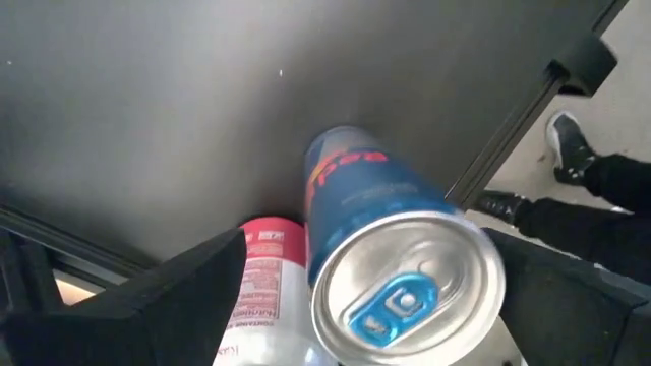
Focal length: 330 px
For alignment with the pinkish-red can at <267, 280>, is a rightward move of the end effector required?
nope
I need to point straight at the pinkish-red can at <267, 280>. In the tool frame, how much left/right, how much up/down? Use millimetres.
left 37 millimetres and down 32 millimetres
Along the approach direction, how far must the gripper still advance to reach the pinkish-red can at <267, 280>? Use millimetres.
around 25 millimetres
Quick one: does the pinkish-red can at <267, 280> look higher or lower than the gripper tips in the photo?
lower
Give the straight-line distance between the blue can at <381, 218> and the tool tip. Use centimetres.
around 3.4 centimetres
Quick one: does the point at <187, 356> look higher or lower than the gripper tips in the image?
lower
